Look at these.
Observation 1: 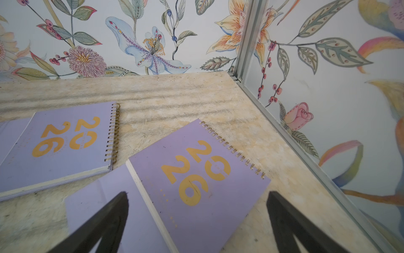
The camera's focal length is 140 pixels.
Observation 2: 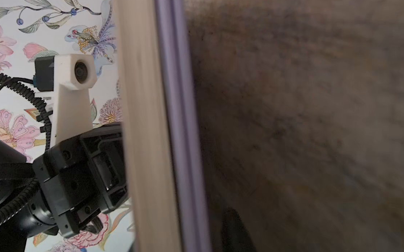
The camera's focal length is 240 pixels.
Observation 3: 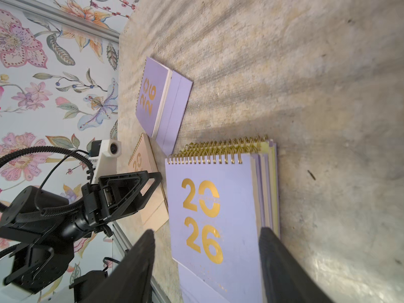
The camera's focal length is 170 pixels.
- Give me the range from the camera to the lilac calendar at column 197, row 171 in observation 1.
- ~20.0cm
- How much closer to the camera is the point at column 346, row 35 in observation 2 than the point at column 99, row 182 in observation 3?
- 21.0cm
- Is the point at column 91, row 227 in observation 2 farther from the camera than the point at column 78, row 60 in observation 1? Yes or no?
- no
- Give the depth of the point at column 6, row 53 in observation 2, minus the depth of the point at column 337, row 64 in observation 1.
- 21.2cm
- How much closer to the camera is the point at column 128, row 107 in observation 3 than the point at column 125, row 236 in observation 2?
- 19.5cm
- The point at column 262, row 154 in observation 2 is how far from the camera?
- ~10.6cm
